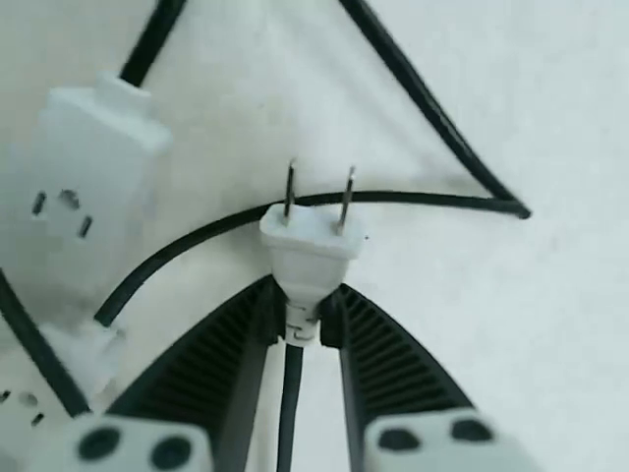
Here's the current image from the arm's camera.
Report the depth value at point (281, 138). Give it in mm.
Roughly 125 millimeters.
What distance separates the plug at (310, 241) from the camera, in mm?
Roughly 114 millimeters.
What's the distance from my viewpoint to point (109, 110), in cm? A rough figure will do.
Roughly 11 centimeters.
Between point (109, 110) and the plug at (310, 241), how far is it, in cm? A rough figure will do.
Roughly 6 centimeters.
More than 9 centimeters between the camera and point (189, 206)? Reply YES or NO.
YES.
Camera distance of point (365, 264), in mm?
Roughly 141 millimeters.
